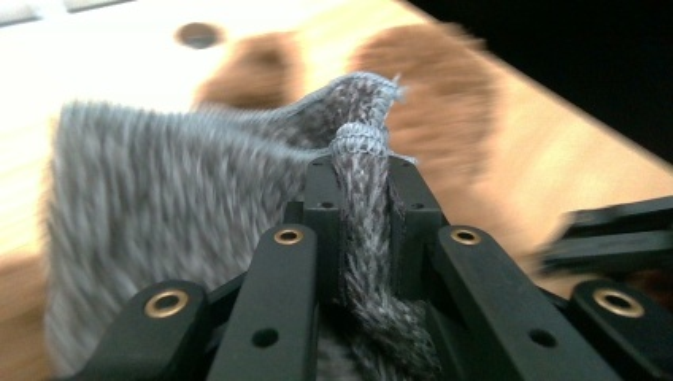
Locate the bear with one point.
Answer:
[445, 103]

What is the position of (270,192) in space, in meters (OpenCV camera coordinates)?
(-0.024, 0.001, 0.125)

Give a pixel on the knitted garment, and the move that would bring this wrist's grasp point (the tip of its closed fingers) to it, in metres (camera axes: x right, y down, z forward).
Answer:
(175, 191), offset (-0.061, 0.005, 0.012)

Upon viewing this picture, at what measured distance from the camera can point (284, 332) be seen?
5.2cm

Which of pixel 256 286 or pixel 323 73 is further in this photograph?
pixel 323 73

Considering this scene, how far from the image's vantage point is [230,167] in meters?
0.125

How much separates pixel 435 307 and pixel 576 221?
146mm

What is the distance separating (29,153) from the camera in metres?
0.238

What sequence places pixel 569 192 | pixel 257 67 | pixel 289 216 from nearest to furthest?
1. pixel 289 216
2. pixel 569 192
3. pixel 257 67

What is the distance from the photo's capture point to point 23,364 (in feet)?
0.553

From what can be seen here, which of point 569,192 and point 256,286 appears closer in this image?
point 256,286

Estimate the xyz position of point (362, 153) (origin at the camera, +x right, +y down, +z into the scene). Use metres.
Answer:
(0.008, -0.011, 0.102)

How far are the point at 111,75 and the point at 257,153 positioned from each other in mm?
251

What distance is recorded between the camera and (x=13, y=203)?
0.215 meters

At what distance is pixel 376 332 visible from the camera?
3.43 inches

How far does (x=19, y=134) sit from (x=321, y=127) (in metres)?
0.248

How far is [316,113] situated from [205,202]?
0.054m

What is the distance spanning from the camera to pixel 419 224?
0.083m

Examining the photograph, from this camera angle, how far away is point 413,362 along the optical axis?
0.277 ft
